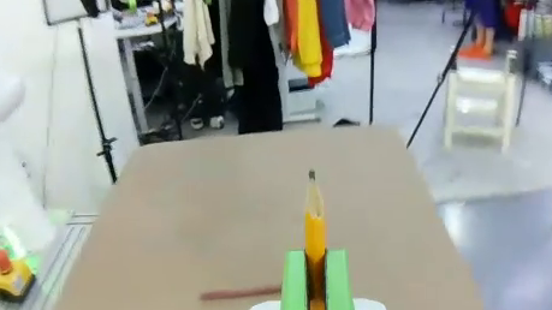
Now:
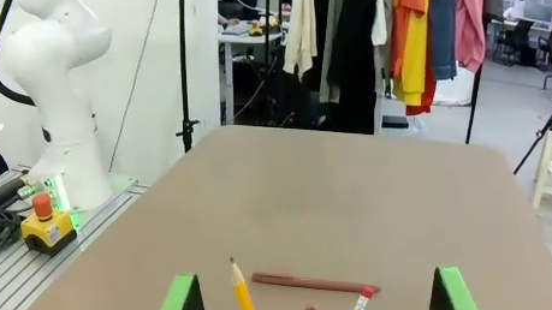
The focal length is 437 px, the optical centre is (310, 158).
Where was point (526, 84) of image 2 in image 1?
[424, 21]
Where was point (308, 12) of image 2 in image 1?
[200, 4]
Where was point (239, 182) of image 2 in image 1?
[169, 204]
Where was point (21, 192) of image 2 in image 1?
out of view
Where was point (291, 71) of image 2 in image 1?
[192, 61]
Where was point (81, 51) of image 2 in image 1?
[0, 108]
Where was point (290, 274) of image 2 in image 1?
[230, 285]
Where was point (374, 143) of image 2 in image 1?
[280, 139]
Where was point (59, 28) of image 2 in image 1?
out of view
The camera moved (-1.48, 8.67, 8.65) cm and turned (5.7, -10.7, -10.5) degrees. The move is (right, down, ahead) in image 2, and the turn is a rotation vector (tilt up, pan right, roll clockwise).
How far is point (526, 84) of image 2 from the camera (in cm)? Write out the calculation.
Same point in image 1: (424, 21)
Lens distortion: too large to triangulate
Depth ≈ 526.2 cm
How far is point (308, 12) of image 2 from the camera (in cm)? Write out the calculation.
Same point in image 1: (200, 4)
Lens distortion: too large to triangulate
Depth ≈ 184.1 cm
